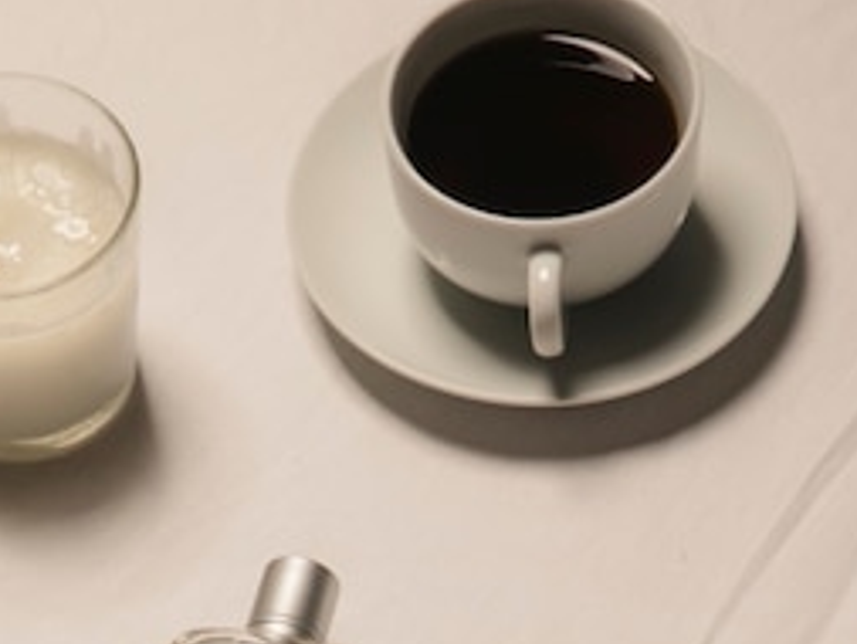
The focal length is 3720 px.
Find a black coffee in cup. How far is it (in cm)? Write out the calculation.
Location: (540, 123)
Opposite edges: (404, 127), (675, 120)
Apparent size = sqrt((675 - 404)**2 + (127 - 120)**2) = 271 px
Actual size ~ 7.5 cm
Depth = focal length * actual size / apparent size = 3720 * 7.5 / 271 = 103.0 cm
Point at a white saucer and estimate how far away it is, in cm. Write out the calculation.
Location: (492, 337)
Opposite edges: (303, 269), (784, 262)
Apparent size = sqrt((784 - 303)**2 + (269 - 262)**2) = 481 px
Actual size ~ 13.8 cm
Depth = focal length * actual size / apparent size = 3720 * 13.8 / 481 = 106.7 cm
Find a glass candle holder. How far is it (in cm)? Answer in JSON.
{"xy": [8, 259], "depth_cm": 102.8}
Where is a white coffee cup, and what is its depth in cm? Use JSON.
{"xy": [584, 188], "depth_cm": 103.0}
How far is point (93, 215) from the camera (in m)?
1.034
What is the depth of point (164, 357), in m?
1.073
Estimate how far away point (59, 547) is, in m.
1.044
